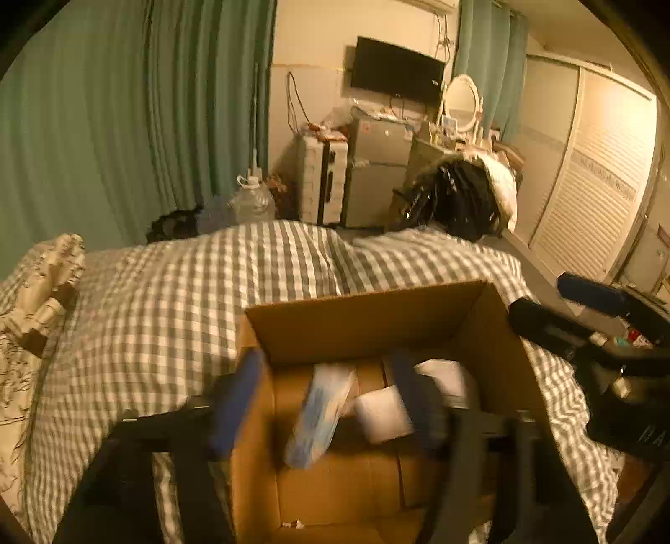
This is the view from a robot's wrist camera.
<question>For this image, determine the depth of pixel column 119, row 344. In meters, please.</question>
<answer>~0.195 m.</answer>
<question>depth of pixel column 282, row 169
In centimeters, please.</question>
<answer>~179.1 cm.</answer>
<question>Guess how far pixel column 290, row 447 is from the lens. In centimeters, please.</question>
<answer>~16.0 cm.</answer>
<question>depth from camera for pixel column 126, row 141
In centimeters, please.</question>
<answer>~103.1 cm.</answer>
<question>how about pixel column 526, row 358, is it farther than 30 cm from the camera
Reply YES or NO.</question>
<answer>NO.</answer>
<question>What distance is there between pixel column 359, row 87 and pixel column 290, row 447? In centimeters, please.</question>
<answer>~197.4 cm.</answer>
